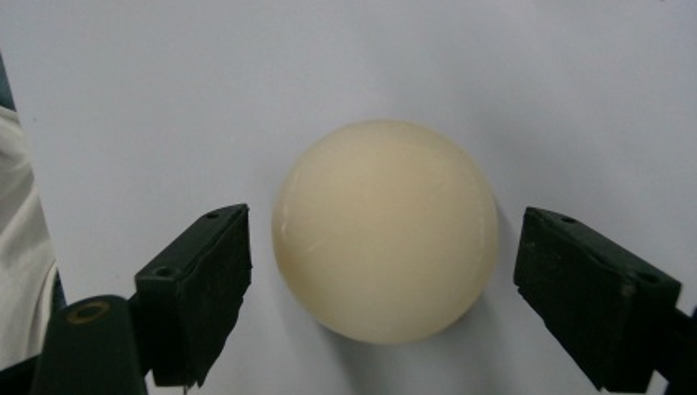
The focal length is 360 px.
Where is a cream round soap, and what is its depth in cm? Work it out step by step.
Position in the image: (385, 231)
Edges: (273, 232), (497, 232)
Size in pixels = 497 - 273 = 224 px
Physical size ~ 6.4 cm
Depth = focal length * physical size / size in pixels = 360 * 6.4 / 224 = 10.3 cm
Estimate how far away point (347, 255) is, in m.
0.100
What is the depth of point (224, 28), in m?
0.157
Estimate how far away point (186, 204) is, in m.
0.142
